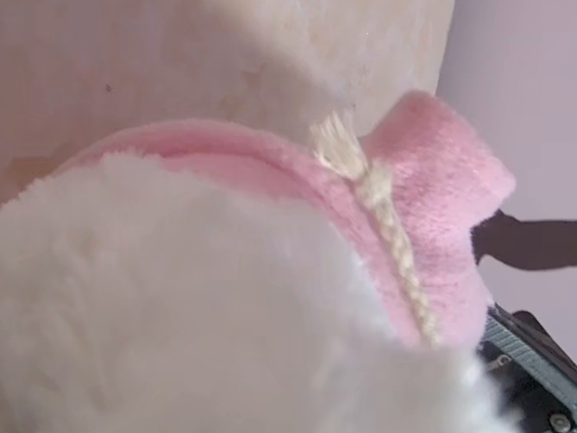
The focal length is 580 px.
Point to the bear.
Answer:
(134, 407)

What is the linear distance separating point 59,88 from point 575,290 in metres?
0.655

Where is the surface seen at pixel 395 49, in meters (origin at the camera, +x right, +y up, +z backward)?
(0.090, 0.141, -0.531)

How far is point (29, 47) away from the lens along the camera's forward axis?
0.580ft

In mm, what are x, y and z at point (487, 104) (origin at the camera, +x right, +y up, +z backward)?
(228, 130, -747)

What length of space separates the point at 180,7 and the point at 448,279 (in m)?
0.153

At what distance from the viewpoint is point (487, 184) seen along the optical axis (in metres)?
0.177

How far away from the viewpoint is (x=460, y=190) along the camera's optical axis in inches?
6.72

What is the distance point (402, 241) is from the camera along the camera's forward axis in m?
0.156

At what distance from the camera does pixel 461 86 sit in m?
0.758

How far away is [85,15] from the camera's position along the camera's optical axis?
0.642 ft

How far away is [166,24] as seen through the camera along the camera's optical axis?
23.8 cm

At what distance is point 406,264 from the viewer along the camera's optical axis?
0.158 metres
